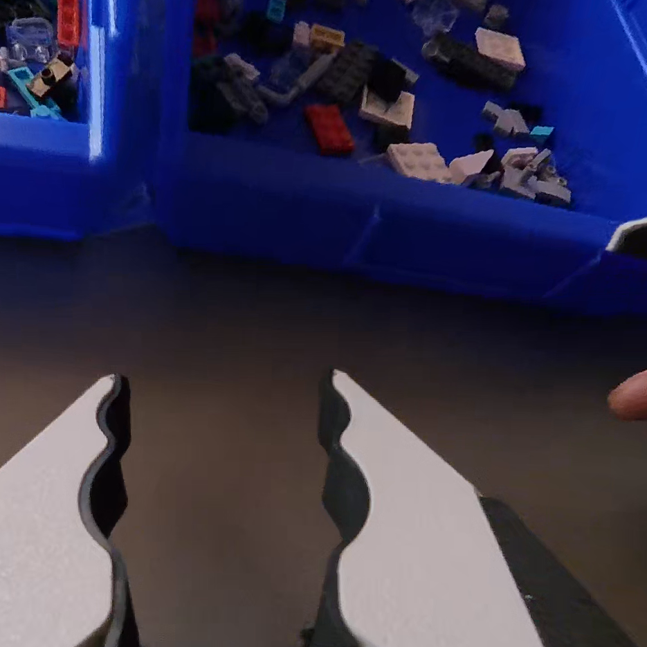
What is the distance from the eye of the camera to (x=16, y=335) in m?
0.163

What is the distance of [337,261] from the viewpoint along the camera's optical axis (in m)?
0.196

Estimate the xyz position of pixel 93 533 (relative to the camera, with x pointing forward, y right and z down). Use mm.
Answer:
(76, -35, 32)

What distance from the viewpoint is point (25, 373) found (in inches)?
6.19

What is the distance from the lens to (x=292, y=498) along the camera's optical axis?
0.551 feet

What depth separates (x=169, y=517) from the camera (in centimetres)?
14.9

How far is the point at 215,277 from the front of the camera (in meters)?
0.206

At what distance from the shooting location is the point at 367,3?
0.343 meters

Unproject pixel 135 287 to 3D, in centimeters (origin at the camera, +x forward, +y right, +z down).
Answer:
(19.1, -6.6, -1.2)

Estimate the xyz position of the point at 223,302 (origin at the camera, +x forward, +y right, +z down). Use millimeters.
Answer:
(201, -38, -6)

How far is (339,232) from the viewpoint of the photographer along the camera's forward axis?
0.601ft

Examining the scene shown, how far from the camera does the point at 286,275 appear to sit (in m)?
0.220
